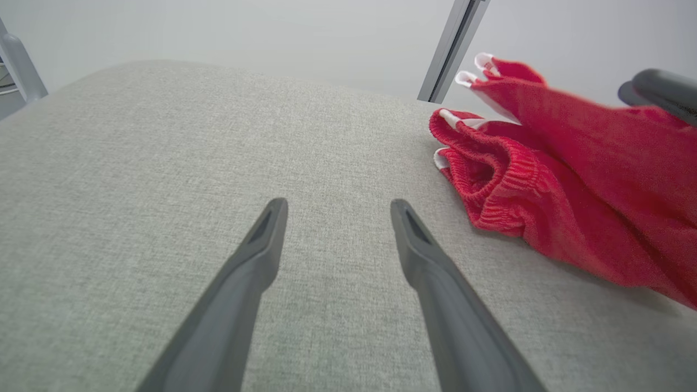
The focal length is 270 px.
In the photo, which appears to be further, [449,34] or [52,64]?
[52,64]

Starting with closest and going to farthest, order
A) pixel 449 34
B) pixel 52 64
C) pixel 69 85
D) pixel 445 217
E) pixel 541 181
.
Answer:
1. pixel 541 181
2. pixel 445 217
3. pixel 69 85
4. pixel 449 34
5. pixel 52 64

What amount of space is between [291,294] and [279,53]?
599mm

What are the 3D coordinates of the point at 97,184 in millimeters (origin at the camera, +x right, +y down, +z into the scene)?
(-164, -7, 169)

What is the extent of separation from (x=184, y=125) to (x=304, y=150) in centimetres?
10.6

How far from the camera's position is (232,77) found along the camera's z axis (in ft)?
1.051

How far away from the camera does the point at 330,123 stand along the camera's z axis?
0.865ft

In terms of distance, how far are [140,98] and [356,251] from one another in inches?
10.28

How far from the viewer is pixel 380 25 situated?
54.5 centimetres

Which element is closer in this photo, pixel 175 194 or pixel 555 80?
pixel 175 194

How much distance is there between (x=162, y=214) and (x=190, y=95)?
0.165 m

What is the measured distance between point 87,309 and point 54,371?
0.026 meters

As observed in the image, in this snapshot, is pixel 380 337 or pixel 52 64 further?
pixel 52 64

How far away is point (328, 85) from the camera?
1.116 ft

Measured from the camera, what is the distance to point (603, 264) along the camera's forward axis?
15.6 centimetres

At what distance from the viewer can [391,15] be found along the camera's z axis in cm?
53.0

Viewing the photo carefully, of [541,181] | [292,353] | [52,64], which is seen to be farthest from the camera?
[52,64]

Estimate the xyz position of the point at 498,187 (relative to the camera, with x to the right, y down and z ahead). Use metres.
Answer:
(0.093, -0.005, 0.166)

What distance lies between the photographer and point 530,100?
154 mm

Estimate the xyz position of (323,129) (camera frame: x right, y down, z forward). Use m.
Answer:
(-0.024, -0.063, 0.253)

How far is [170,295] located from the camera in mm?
130

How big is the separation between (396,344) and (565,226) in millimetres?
120

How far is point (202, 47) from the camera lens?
0.589 metres
